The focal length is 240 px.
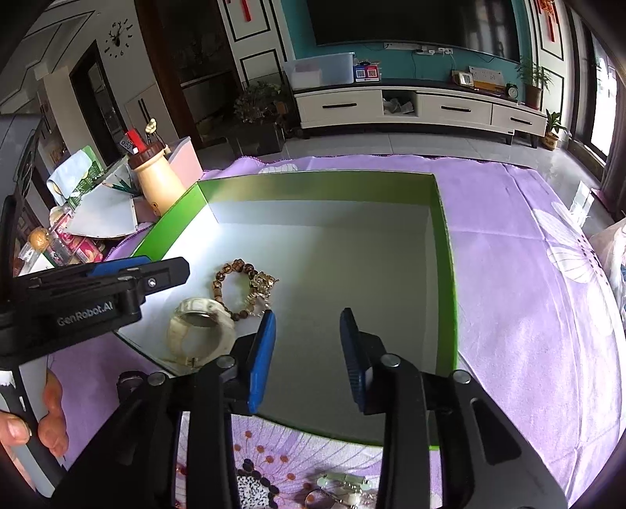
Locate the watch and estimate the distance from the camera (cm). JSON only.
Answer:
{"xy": [201, 333], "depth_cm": 20.0}

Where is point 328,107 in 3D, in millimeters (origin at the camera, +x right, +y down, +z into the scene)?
(129, -1018, 1435)

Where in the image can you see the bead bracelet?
(243, 287)

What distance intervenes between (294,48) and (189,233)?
190.1cm

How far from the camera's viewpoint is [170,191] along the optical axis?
322 mm

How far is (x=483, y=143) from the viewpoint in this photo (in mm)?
1265

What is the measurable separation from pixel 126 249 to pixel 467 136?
2.01m

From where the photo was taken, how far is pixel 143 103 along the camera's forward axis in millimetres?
1761

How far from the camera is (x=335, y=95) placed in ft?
4.46

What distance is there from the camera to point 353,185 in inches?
8.62

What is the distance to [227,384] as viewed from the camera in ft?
0.23

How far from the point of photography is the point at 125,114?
1.86 m

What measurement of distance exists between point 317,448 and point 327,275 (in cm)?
15.0

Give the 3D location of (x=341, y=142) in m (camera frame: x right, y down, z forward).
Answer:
(0.223, -0.773, 1.520)

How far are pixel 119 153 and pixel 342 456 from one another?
4.19m

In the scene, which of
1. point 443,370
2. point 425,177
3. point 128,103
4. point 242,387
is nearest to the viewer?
point 242,387

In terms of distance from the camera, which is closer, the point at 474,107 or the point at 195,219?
the point at 195,219

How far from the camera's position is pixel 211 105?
8.579 ft

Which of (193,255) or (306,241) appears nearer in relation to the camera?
(306,241)
